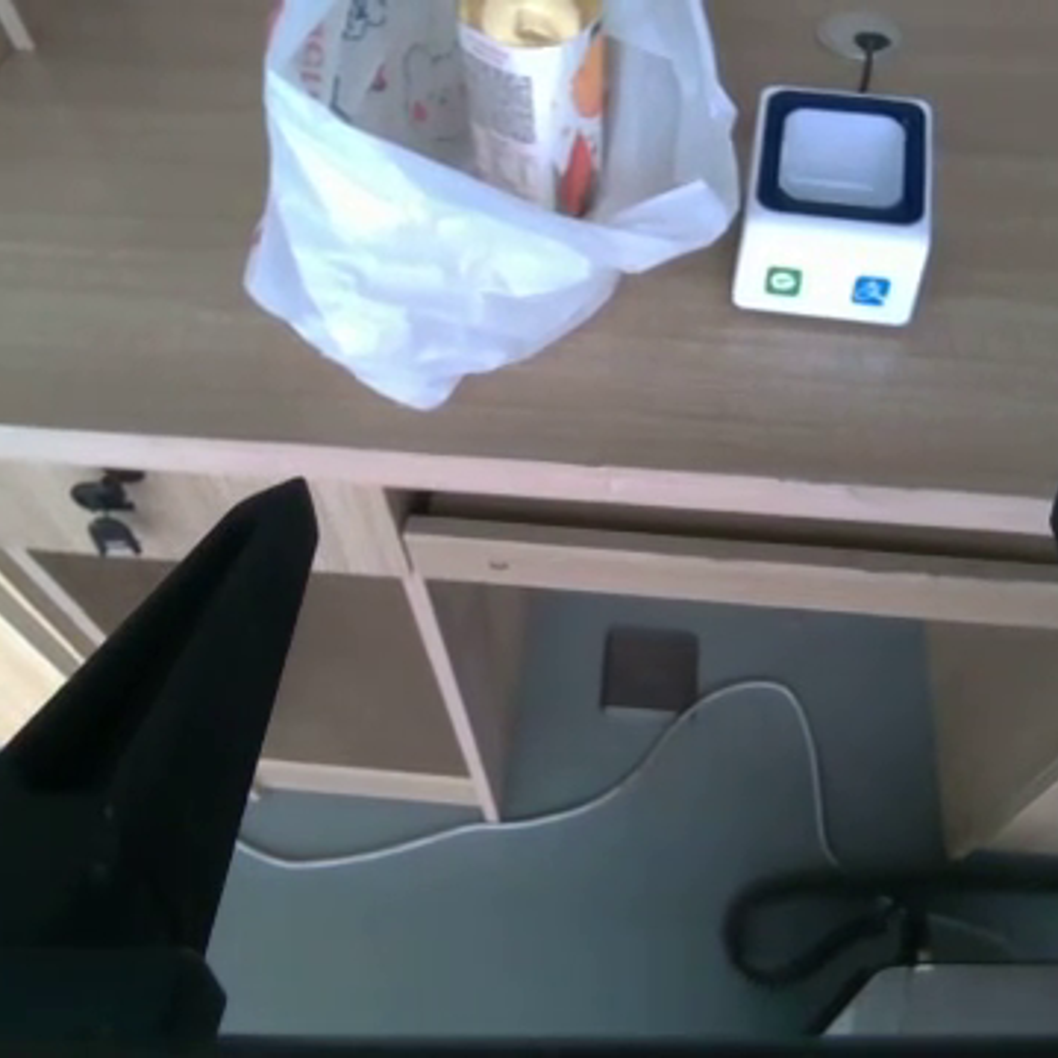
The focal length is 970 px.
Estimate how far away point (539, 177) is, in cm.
48.0
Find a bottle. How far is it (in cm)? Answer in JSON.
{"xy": [536, 48], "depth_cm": 42.5}
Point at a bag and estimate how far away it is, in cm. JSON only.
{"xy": [418, 268], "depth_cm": 37.1}
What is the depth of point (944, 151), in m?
0.576
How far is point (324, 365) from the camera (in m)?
0.478
